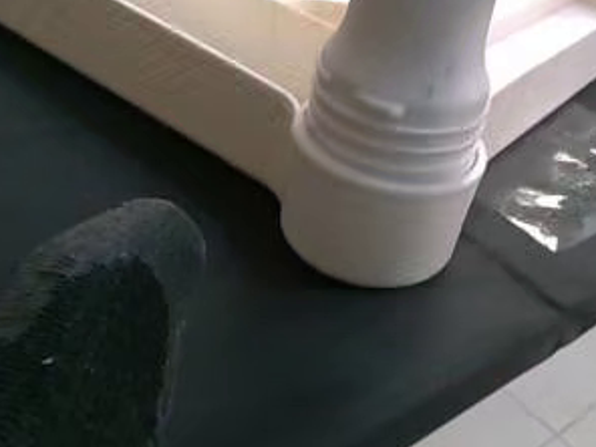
the point at [458, 61] distance from lens - 188 millimeters
closest between the point at [250, 77] and the point at [115, 99] - the point at [250, 77]
farthest of the point at [482, 57] and the point at [51, 343] - the point at [482, 57]
3D distance between the point at [115, 99] and the point at [51, 343] - 209 millimeters
range to the point at [337, 117] - 190 millimeters
the point at [556, 325] range from camera - 220 millimeters
